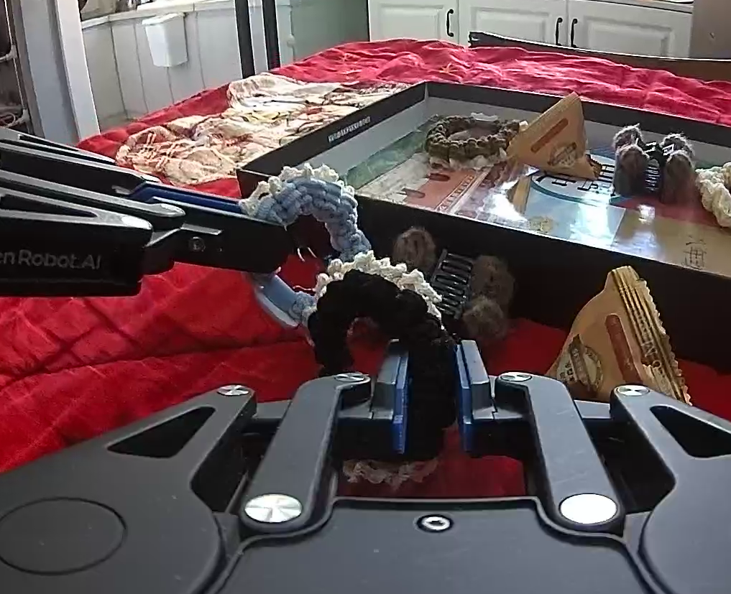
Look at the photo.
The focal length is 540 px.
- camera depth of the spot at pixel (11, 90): 130.5 cm.
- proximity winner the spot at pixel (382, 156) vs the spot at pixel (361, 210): The spot at pixel (361, 210).
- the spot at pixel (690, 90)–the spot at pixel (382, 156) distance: 39.9 cm.
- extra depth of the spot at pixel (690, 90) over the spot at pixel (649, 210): 21.6 cm.
